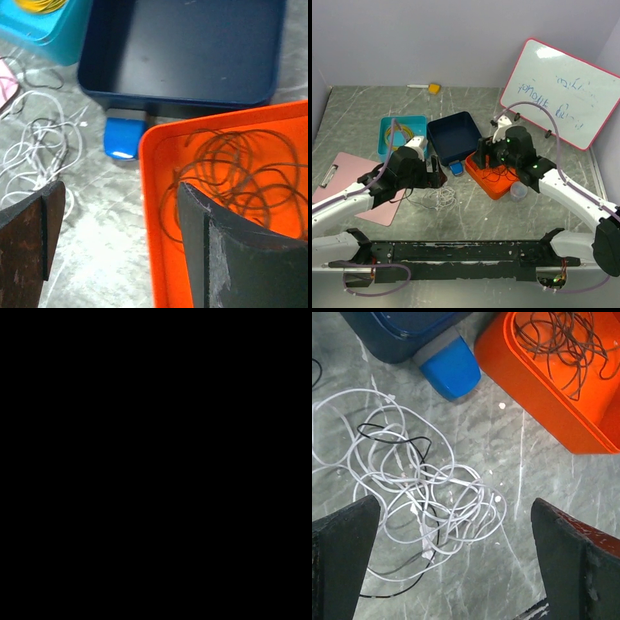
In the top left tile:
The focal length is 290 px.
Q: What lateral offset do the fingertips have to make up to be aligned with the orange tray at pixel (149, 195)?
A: For the orange tray at pixel (149, 195): 0.021 m right.
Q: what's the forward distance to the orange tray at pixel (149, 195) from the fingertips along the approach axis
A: Around 0.056 m forward.
